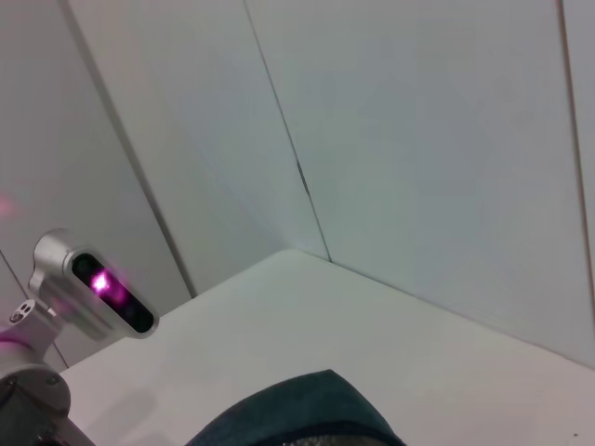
pixel (552, 188) distance to camera (cm): 42.4
distance camera to pixel (332, 37) (cm): 52.3
range pixel (284, 150) to pixel (15, 239) (cm): 91.8
foreground pick, pixel (506, 363) vs pixel (284, 150): pixel (506, 363)
sensor-to-pixel (206, 269) distance (cm): 133.5
pixel (453, 200) camera range (cm): 51.0
viewer distance to pixel (15, 239) (cm): 133.7
Euclidean pixel (552, 188)–pixel (206, 269) (cm): 101.1
